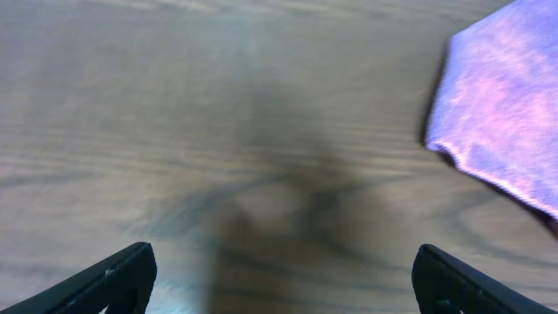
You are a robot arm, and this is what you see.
Between the point at [173, 290] and the point at [533, 118], how far is it?
(A) 0.167 metres
(B) 0.315 metres
B
What's the camera depth reading for the point at [299, 191]?
(A) 0.213 metres
(B) 1.634 metres
(C) 0.828 metres
(D) 0.419 metres
A
Pick the farther one: the point at [64, 126] or the point at [105, 291].
(A) the point at [105, 291]
(B) the point at [64, 126]
B
What depth would a depth sensor at the camera report for the point at [173, 290]?
(A) 0.118 metres
(B) 0.178 metres
(C) 0.408 metres
(D) 0.270 metres
B
Which of the point at [469, 255] and the point at [533, 118] is at the greater distance from the camera?
(A) the point at [469, 255]
(B) the point at [533, 118]
B
Range to the point at [1, 141]?
(A) 0.211 metres
(B) 0.627 metres
(C) 0.363 metres
(D) 1.083 metres
A
How far apart, point to point, are the point at [64, 126] and the point at [1, 141]?
(A) 0.043 metres
(B) 0.026 metres
A
